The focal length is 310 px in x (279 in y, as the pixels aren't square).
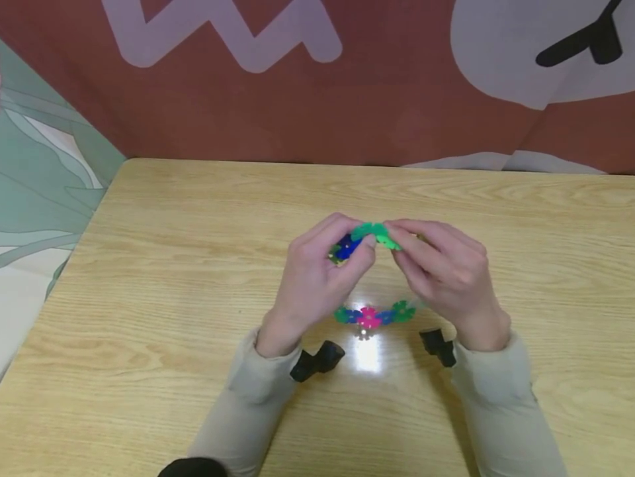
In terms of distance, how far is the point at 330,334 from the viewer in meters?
0.456

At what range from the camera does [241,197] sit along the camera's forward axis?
0.591 meters

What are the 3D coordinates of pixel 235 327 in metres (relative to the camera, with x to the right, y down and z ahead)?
(-0.120, 0.145, 0.464)

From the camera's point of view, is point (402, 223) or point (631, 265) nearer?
point (402, 223)

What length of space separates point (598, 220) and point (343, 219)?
1.632 ft

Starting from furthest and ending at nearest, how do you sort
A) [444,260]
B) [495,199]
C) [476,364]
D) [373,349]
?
[495,199], [373,349], [476,364], [444,260]

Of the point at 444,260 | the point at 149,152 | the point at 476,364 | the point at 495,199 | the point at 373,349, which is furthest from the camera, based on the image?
the point at 149,152

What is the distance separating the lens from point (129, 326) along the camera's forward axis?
1.609 ft

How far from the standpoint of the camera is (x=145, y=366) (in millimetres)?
459

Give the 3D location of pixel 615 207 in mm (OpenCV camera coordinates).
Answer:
(501, -57, 500)

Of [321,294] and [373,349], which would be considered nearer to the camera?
[321,294]

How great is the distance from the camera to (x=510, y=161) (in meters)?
0.540

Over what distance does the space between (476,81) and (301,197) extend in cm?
33.1

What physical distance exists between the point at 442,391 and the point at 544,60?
48.8 cm

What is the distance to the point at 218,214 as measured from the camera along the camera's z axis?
0.578 m

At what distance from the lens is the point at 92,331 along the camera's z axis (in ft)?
1.618

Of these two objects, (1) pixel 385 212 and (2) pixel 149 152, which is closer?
(1) pixel 385 212

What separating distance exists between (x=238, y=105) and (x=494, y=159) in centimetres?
44.6

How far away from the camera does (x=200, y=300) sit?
1.627 ft

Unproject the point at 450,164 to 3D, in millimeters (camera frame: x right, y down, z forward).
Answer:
(249, -154, 573)

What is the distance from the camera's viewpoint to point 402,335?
17.58 inches

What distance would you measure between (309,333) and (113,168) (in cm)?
52.6

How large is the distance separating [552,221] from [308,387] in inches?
19.10
